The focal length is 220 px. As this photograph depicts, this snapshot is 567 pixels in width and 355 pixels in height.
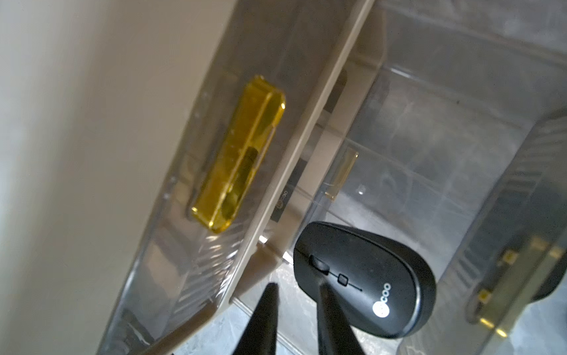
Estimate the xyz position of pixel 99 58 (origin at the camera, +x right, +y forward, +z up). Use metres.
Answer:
(-0.033, 0.041, 0.020)

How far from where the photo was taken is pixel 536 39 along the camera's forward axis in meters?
0.190

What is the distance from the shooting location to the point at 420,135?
0.231 m

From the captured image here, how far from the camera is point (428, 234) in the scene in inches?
8.91

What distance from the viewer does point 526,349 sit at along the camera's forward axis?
193mm

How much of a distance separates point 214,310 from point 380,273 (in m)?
0.101

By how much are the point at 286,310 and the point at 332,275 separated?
0.549 feet

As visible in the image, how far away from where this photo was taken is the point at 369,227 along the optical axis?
251 millimetres

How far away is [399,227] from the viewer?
238 mm

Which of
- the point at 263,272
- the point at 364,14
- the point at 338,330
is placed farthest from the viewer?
the point at 263,272

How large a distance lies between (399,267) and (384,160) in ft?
0.456

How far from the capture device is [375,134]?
25.0 cm

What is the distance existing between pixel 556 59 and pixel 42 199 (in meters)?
0.342

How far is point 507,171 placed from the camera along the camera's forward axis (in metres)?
0.197

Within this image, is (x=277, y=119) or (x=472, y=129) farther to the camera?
(x=472, y=129)

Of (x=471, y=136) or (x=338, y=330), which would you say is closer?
(x=338, y=330)

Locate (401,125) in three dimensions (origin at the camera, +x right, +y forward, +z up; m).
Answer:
(0.131, 0.239, 0.054)

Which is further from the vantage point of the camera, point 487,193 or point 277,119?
point 487,193

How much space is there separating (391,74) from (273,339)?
263 mm

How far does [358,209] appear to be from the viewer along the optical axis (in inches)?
10.12

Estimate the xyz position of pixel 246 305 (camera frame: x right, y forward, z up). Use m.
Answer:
(-0.051, 0.320, -0.165)

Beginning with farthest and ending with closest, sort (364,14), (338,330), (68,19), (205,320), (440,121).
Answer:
(440,121), (205,320), (364,14), (338,330), (68,19)

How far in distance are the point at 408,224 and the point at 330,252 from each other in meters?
0.125
